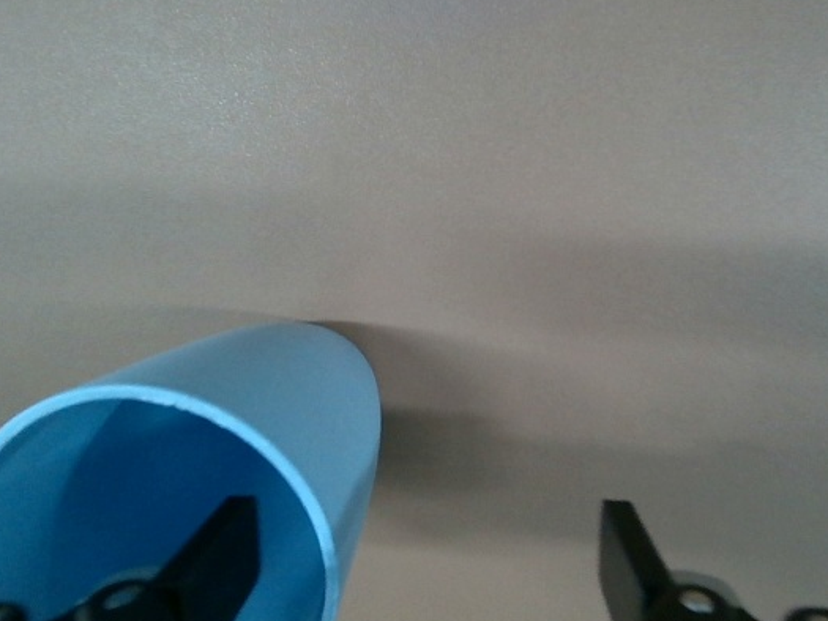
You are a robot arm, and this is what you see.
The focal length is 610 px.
Input: The light-blue cup relative to the end effector axis, up/down, as seen from the wrist camera in centimeters? No need to be exact.
Output: 1 cm up.
Input: is the gripper right of the light-blue cup
(A) Yes (B) No
Output: A
Input: Estimate the camera's range to the light-blue cup.
(A) 9 cm (B) 15 cm
Output: B
